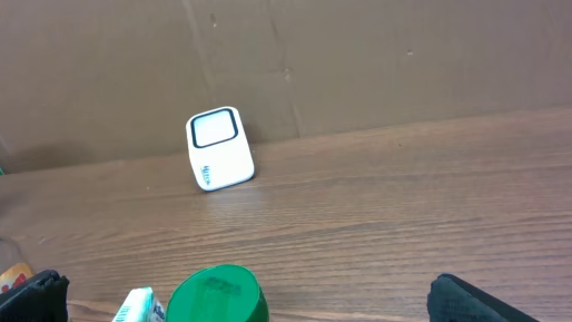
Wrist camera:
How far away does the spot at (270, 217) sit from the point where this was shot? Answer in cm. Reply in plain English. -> 45.1 centimetres or so.
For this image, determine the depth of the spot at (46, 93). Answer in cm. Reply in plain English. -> Estimated at 74.0 centimetres.
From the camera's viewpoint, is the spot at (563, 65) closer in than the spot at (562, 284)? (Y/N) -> N.
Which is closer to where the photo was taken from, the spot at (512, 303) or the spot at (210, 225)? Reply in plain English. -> The spot at (512, 303) is closer to the camera.
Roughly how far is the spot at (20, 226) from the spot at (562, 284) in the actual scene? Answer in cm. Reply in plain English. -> It's about 72.6 centimetres.
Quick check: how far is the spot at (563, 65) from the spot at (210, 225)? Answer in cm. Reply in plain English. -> About 53.2 centimetres apart.
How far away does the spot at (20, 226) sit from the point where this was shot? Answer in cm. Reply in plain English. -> Roughly 58.0 centimetres from the viewpoint.
